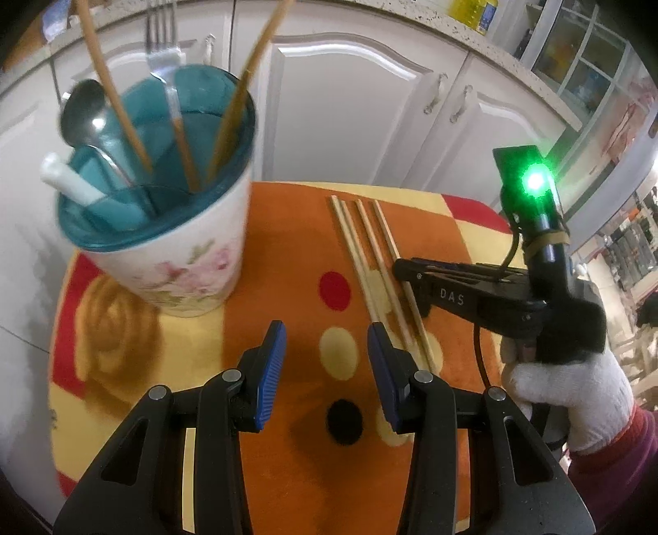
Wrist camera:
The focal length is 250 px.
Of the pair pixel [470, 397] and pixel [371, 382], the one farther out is pixel [371, 382].
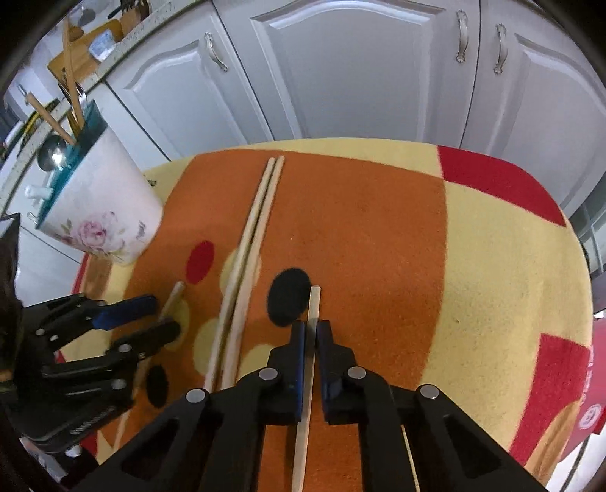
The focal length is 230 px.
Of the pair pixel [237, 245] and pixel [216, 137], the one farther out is pixel [216, 137].
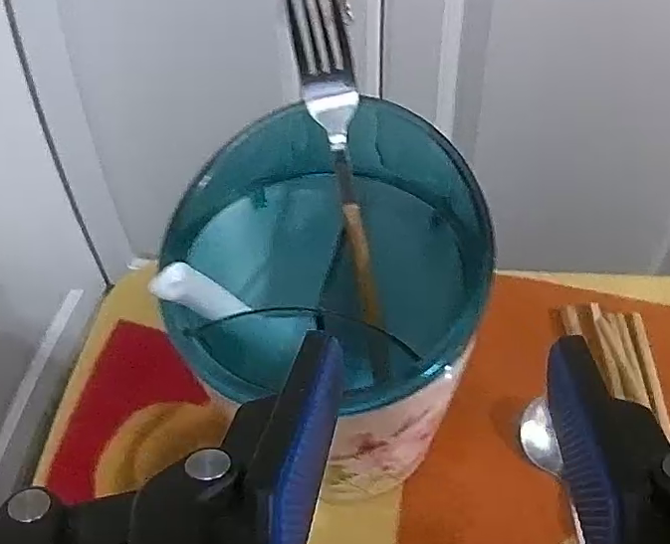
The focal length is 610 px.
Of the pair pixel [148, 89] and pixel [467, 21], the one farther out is pixel [148, 89].
